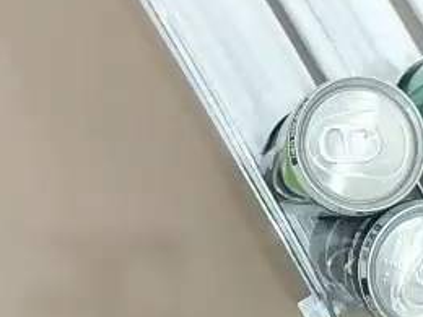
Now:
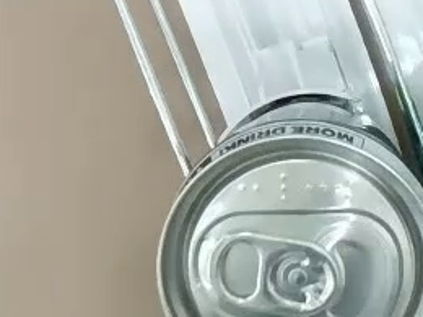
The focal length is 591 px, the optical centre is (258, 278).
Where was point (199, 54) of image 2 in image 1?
[215, 113]
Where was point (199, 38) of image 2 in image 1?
[213, 102]
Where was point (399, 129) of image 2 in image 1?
hidden
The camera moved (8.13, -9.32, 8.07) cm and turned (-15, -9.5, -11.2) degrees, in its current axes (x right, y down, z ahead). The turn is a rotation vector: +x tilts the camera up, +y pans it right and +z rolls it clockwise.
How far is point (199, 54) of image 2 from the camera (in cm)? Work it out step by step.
Same point in image 1: (215, 113)
Lens distortion: too large to triangulate
Depth by eye: about 23.0 cm
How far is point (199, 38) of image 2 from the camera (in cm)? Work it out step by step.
Same point in image 1: (213, 102)
Lens distortion: too large to triangulate
Depth by eye: about 22.7 cm
